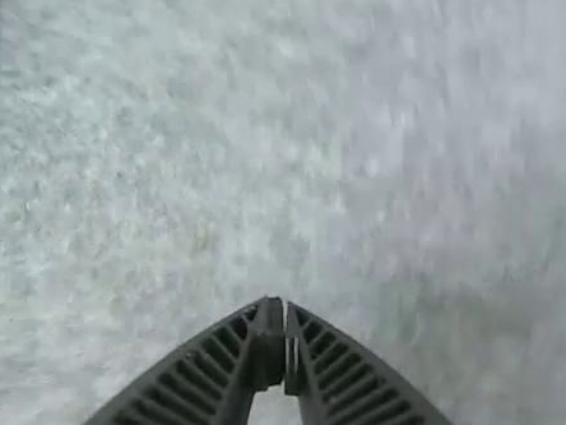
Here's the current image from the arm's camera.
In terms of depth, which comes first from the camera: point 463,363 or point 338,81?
point 463,363

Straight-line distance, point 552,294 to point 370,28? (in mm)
143

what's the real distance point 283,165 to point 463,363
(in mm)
107

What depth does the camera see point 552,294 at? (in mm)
218

